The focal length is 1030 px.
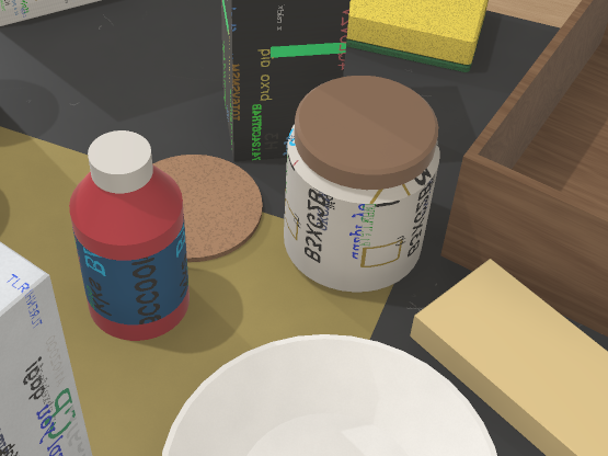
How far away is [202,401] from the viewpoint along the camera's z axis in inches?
20.29

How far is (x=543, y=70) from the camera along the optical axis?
61.2cm

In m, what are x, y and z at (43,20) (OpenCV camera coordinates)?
(-0.187, -0.149, 0.746)

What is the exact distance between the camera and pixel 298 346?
1.770ft

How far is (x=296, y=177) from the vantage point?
0.547 metres

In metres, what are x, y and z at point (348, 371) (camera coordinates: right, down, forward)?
(0.024, 0.076, 0.540)

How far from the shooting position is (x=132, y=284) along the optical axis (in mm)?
527

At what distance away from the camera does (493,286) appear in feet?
1.884

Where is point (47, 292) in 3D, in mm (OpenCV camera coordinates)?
(-73, 18, 294)

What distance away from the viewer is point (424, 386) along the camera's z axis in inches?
20.85

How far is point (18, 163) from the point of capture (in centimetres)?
65.0

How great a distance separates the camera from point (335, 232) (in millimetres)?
552
